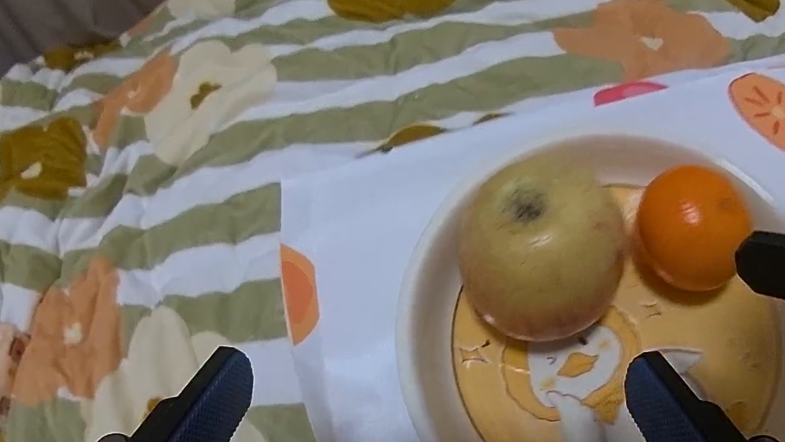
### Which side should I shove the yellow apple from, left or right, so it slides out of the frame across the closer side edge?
Left.

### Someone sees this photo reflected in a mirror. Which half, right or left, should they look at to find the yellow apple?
Left.

